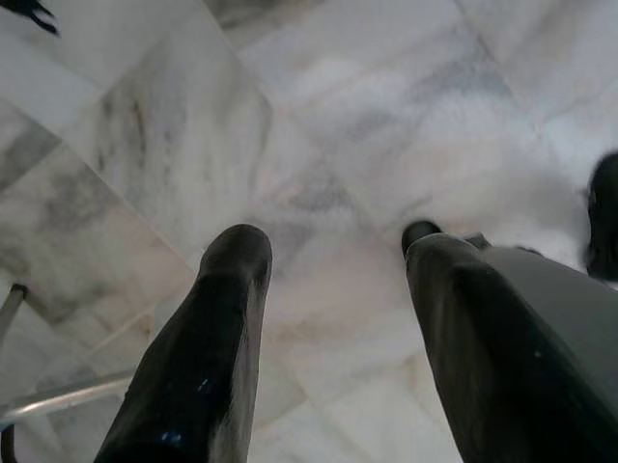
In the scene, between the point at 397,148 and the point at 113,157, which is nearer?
the point at 397,148

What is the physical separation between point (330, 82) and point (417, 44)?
13.7 cm

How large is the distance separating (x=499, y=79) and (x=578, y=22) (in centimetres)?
12.2

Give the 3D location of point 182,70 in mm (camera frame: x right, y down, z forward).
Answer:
(-207, -257, 626)

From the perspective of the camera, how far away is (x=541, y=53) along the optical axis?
1.797 ft

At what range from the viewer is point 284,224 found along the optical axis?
0.645m

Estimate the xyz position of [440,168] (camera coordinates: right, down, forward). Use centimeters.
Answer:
(19.6, -9.5, 59.4)

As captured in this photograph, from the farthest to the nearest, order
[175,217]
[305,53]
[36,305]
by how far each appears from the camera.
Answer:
[36,305], [175,217], [305,53]

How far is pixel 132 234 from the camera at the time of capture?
0.681 metres

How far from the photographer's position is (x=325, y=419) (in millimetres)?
700

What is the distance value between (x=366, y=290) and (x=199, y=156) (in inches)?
13.91

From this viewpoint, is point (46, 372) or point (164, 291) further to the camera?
point (46, 372)

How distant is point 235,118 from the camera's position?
2.053 ft

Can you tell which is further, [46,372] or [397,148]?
[46,372]

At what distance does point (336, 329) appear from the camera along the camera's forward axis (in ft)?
2.181

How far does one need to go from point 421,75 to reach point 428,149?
0.108m

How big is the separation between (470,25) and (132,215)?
61.3cm

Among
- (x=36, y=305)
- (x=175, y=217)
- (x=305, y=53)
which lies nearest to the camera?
(x=305, y=53)

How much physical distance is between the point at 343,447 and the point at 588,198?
0.581 meters

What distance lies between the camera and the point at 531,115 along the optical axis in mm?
564

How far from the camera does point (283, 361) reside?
2.262 feet

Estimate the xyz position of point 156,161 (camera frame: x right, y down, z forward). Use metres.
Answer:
(-0.260, -0.116, 0.655)

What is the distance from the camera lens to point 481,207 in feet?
1.964
